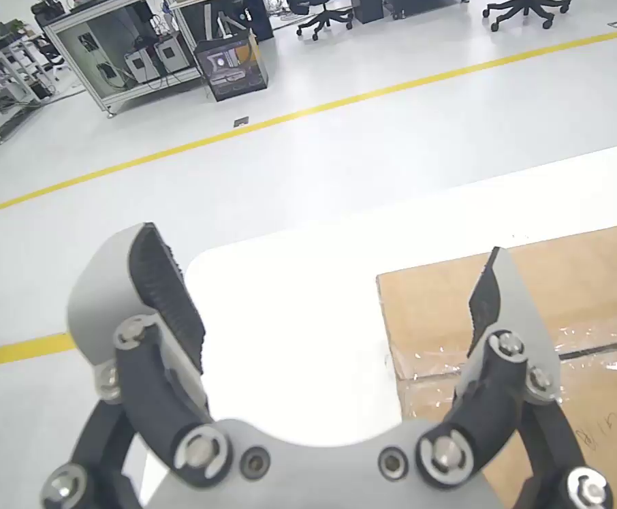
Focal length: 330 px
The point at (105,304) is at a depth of 93 millimeters.
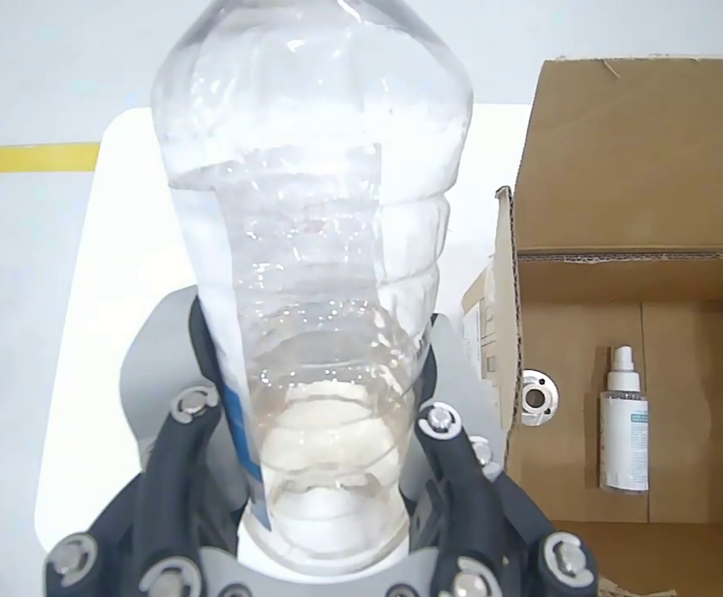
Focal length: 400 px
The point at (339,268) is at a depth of 77 millimeters.
